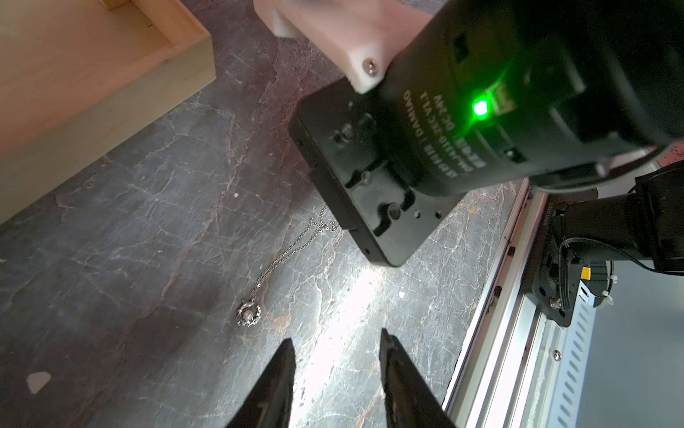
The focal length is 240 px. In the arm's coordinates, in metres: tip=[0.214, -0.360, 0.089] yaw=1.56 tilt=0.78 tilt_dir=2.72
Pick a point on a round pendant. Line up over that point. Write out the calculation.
Round pendant: pixel (250, 314)
Where the gripper would land: (296, 315)
Error right in the image ≈ -0.030 m
Error up in the image ≈ 0.003 m
Image right, in the arm's axes = (cos(yaw), sin(yaw)) = (cos(1.56), sin(1.56)) = (0.011, 1.000)
Image up, in the arm's axes = (-sin(yaw), cos(yaw)) = (-1.000, 0.011)
Move = error right × image right + error up × image up = -0.030 × (0.011, 1.000) + 0.003 × (-1.000, 0.011) = (-0.003, -0.030) m
New position = tip + move = (0.214, -0.360) + (-0.003, -0.030) = (0.211, -0.390) m
Length of the move = √((-0.003)² + (-0.030)²) = 0.030 m
Lined up before the move (within 0.02 m)? 0.030 ≥ 0.02, so no
